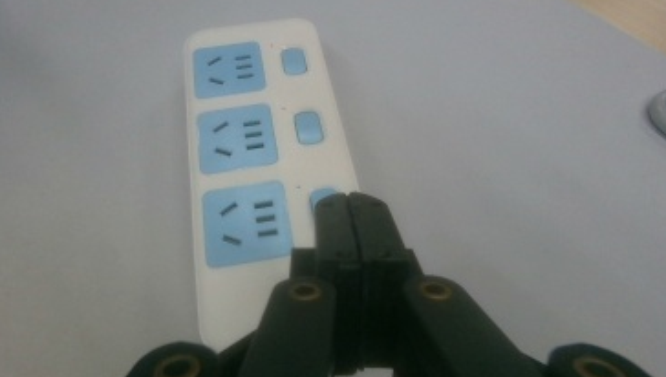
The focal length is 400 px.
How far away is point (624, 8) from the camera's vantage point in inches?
11.84

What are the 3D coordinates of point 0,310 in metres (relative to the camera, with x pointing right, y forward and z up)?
(-0.147, 0.166, -0.054)

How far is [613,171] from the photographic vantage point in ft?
0.705

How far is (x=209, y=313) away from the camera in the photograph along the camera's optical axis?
0.468 ft

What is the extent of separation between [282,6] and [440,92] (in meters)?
0.117

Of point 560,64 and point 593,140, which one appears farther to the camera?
point 560,64

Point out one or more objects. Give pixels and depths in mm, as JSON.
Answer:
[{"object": "blue switch", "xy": [306, 125], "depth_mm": 183}]

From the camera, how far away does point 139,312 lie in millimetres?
169

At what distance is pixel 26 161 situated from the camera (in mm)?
200

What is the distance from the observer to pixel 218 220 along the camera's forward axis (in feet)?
0.522

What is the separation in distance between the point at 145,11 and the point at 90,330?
19.8 centimetres

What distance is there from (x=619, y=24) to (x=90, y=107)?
350 mm

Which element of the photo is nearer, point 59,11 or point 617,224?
point 617,224

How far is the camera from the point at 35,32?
24.2 centimetres

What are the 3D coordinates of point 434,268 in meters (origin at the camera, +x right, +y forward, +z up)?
(0.047, 0.185, -0.037)

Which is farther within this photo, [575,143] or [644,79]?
[644,79]

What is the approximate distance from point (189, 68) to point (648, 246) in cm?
23.9

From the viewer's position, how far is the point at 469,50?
0.250m
